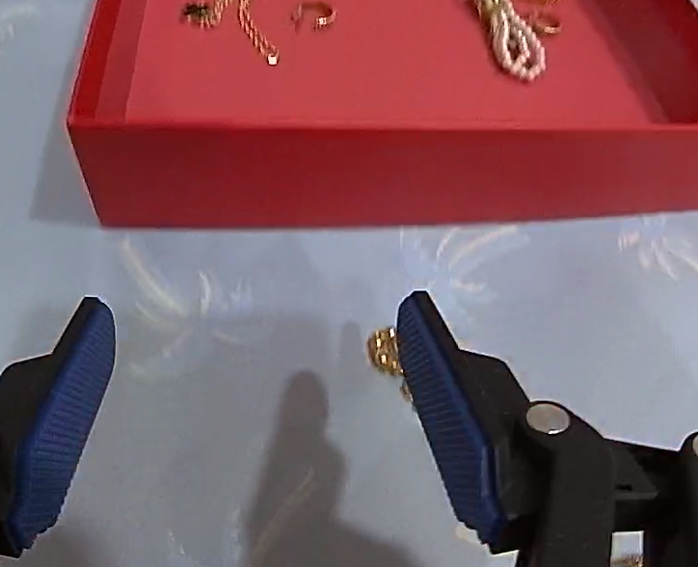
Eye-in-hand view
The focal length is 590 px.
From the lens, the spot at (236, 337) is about 165 millimetres away.
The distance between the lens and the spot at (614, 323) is 185 millimetres.
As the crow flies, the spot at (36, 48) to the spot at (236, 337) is 157 millimetres.
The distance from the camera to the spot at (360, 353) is 169 millimetres.
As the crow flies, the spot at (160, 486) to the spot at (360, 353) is 65 millimetres.
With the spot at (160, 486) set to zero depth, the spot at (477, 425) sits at -55 millimetres.
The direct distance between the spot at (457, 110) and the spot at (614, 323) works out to 102 millimetres.
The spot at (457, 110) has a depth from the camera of 223 millimetres.
